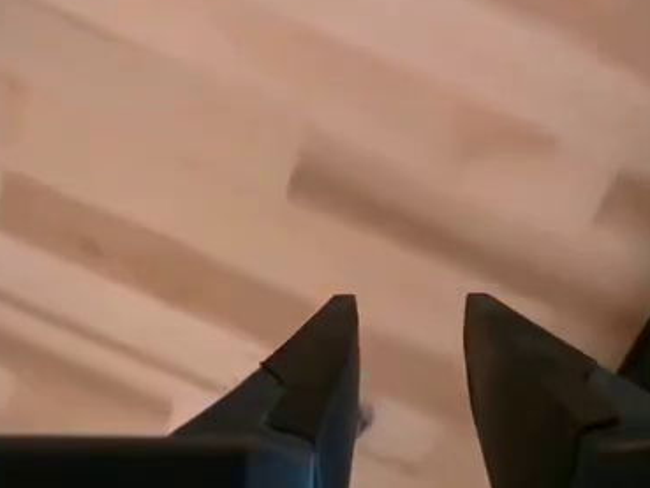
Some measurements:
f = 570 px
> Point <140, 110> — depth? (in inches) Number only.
12.2
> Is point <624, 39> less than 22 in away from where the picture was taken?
yes
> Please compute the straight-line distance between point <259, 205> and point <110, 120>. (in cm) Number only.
9.3
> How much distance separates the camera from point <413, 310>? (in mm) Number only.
333
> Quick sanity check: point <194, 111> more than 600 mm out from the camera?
no
